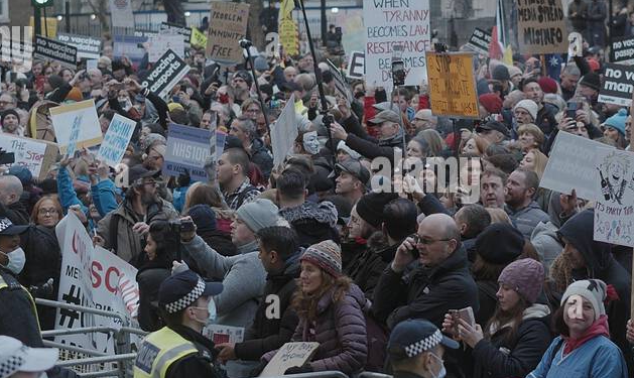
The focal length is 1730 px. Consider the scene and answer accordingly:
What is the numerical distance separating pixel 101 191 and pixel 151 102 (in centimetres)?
610

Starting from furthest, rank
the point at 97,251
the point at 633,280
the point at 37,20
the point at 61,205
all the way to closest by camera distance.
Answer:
the point at 37,20 → the point at 61,205 → the point at 97,251 → the point at 633,280

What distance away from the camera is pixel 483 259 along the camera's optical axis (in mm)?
8709

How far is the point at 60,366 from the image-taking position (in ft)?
26.1

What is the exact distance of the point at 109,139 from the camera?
1473cm

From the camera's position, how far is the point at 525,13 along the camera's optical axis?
63.6 feet

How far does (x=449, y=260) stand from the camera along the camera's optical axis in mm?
8268

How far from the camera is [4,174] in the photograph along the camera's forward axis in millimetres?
12939

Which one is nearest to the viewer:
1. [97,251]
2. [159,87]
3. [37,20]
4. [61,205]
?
[97,251]

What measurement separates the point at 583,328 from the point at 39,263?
457 cm

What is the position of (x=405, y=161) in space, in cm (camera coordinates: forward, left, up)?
(1308, -67, 21)

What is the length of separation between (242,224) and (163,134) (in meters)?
7.56

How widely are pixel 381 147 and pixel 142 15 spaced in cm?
3436

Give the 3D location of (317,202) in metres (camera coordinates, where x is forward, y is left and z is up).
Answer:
(10.37, 0.00, -0.08)

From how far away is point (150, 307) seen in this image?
949 centimetres

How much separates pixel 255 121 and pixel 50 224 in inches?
310

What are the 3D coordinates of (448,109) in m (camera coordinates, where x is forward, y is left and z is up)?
(14.57, -1.10, 0.67)

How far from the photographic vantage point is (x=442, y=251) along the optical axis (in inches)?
325

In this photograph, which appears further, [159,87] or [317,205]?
[159,87]

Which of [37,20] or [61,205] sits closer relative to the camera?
[61,205]

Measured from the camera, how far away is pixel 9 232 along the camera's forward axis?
8616 mm

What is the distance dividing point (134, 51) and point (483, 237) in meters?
22.7

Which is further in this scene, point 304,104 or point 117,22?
point 117,22
